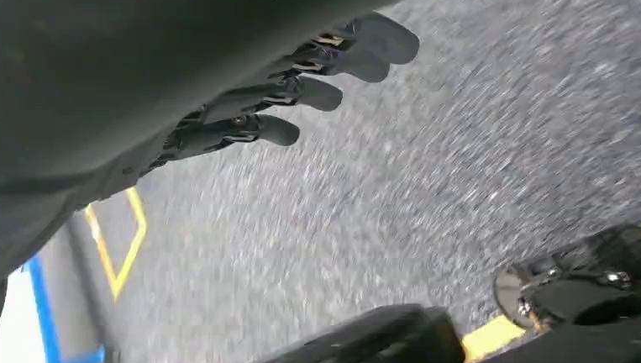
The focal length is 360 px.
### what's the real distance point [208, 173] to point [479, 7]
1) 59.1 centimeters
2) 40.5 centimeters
1)

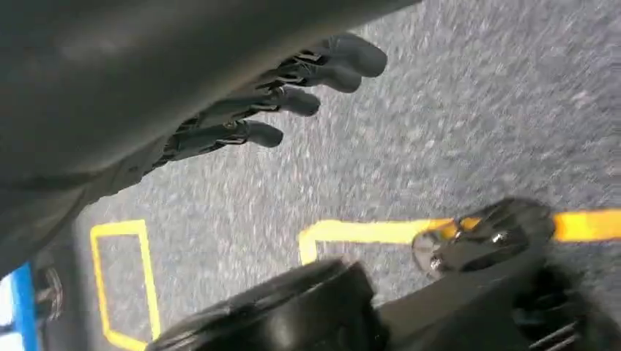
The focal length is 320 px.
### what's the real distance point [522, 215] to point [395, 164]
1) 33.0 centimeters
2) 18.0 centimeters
2)

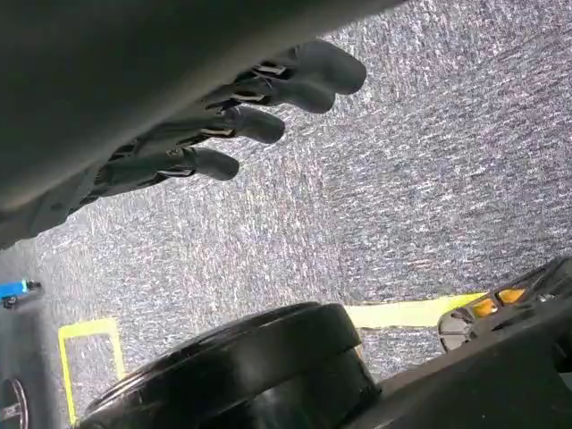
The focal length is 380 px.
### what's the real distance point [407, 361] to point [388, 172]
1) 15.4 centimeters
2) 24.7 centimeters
2)

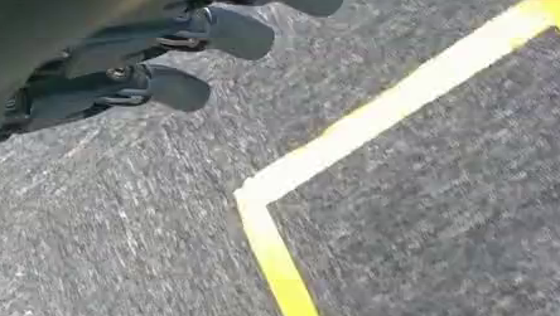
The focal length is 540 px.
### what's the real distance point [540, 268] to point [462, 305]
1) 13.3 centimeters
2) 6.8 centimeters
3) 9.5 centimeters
2)

